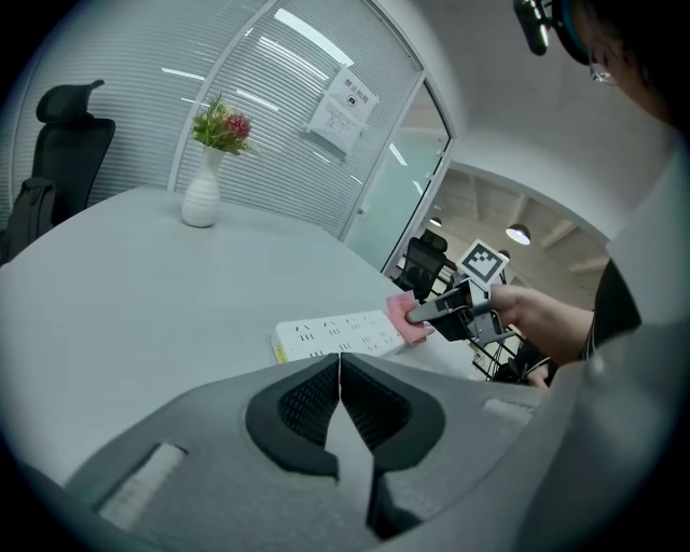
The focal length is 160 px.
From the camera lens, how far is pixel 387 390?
6.4 centimetres

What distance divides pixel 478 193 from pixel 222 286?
508.3 centimetres

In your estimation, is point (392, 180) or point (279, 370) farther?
point (392, 180)

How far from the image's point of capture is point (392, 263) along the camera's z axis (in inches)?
80.40

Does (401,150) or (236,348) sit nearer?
(236,348)

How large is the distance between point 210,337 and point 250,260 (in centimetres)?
21.6

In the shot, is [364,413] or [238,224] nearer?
[364,413]

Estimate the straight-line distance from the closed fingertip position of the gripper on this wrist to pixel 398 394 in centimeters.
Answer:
5.3

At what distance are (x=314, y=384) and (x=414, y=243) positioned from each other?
182.9 centimetres

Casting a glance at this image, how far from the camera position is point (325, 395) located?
0.282 ft

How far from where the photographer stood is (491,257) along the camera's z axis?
210mm

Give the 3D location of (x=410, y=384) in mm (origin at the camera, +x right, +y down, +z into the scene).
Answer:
(32, 53, 66)

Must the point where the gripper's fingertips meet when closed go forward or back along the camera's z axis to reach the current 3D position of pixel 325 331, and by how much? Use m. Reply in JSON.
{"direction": "forward", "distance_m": 0.094}

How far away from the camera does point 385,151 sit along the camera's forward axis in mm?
1066

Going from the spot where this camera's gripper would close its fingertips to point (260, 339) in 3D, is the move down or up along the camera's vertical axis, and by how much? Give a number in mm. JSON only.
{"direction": "down", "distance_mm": 28}

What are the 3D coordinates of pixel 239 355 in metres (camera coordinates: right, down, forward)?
(-0.115, 0.090, 0.151)

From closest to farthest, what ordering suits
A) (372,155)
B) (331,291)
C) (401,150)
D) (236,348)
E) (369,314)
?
1. (236,348)
2. (369,314)
3. (331,291)
4. (372,155)
5. (401,150)

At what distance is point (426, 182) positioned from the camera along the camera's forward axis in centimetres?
170.9

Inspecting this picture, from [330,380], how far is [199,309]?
0.196 m

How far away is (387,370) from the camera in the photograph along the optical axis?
8.0 centimetres

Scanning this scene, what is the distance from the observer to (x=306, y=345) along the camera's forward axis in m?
0.171

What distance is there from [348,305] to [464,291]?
0.733ft

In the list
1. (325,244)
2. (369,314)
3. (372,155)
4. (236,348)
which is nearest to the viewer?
(236,348)

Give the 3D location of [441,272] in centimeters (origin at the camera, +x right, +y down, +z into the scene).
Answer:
(116.5, -2.8, 178.0)

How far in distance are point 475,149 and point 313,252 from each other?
2490 mm

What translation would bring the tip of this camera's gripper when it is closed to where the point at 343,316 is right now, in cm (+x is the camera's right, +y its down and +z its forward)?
(-0.9, 1.3, 14.2)

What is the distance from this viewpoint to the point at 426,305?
267mm
